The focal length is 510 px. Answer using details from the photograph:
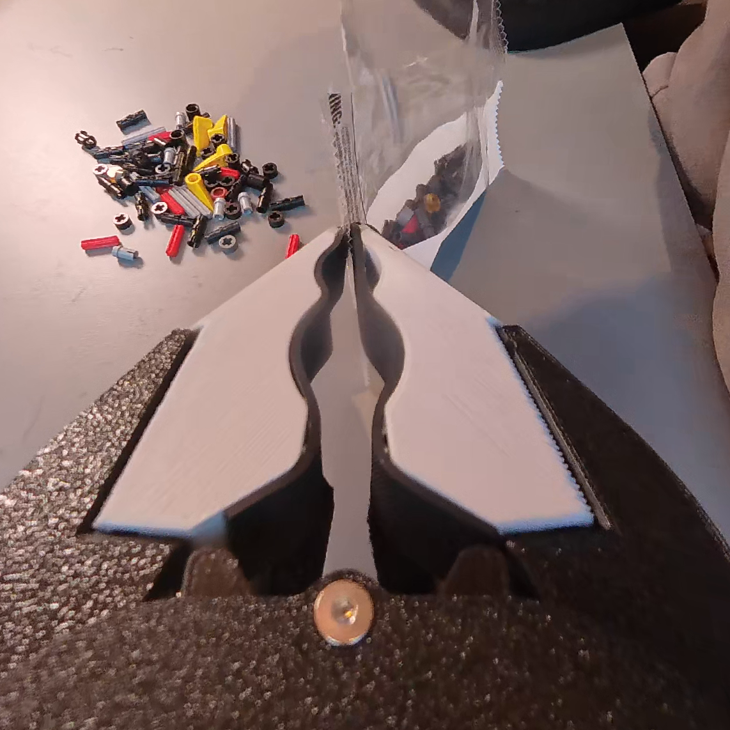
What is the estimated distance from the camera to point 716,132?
0.21 meters

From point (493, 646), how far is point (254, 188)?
0.23 metres

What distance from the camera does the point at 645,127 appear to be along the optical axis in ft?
0.83

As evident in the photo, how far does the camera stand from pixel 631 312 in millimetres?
207

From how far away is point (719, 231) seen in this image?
0.20 meters

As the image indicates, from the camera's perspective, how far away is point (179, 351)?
0.09m

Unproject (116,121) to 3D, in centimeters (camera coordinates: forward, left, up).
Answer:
(25.6, 13.3, 13.2)

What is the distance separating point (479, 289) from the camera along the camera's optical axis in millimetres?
213

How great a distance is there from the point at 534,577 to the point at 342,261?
0.08 m

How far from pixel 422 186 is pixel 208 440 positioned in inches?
4.09

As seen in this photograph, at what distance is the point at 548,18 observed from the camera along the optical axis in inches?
10.68

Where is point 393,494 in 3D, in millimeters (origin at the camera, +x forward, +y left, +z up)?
(77, -4, -17)

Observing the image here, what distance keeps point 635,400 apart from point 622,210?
0.307 ft

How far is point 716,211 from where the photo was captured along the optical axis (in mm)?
196

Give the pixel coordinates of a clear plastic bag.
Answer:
[410, 45]
